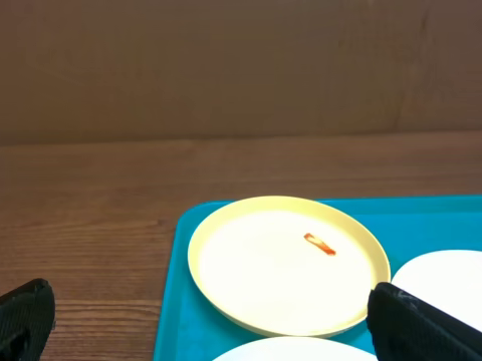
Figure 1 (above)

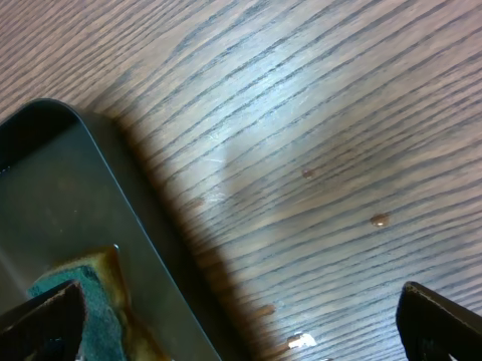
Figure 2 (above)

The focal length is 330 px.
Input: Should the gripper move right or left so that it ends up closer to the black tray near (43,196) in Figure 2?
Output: left
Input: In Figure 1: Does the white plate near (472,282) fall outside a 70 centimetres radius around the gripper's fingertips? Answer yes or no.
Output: no
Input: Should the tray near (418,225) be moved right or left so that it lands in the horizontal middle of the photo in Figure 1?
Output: left
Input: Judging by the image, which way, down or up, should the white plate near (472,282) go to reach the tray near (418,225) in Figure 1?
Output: up
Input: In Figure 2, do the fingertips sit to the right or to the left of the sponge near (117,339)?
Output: right
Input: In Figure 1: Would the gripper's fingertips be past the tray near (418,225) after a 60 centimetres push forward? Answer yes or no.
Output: yes
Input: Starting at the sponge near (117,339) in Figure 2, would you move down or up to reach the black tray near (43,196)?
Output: up
